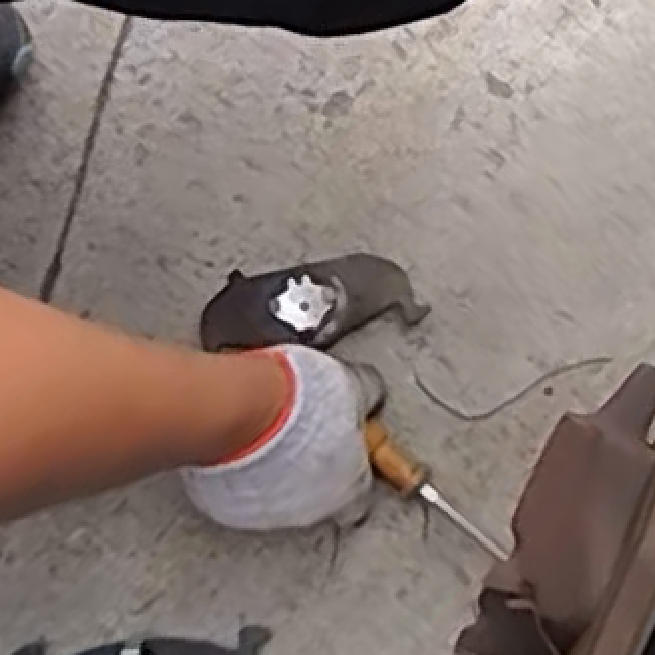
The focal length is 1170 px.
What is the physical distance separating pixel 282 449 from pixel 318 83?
260 millimetres

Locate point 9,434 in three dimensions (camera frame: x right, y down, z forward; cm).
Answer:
(-10.6, 3.5, 41.2)

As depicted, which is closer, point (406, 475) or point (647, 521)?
point (647, 521)

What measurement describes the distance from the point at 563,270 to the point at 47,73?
14.12 inches

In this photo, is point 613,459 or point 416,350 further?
point 416,350

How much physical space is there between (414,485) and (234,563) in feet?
0.386

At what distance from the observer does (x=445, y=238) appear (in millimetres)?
738

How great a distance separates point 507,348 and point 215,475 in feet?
0.676

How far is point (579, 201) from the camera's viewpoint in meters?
0.735

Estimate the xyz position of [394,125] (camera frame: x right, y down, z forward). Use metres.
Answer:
(0.043, -0.130, 0.747)

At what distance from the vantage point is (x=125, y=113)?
76.5cm

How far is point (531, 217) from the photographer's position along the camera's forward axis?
736mm

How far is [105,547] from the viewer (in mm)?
724

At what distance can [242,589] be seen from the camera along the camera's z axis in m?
0.716

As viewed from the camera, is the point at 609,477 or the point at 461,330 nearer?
the point at 609,477

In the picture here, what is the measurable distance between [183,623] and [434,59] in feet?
1.244

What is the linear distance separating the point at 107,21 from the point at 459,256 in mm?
280

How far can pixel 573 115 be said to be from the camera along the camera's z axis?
74.2cm

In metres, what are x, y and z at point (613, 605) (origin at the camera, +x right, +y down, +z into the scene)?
(0.046, 0.044, 0.190)

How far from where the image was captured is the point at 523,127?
2.436ft

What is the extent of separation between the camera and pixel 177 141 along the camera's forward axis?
0.759m
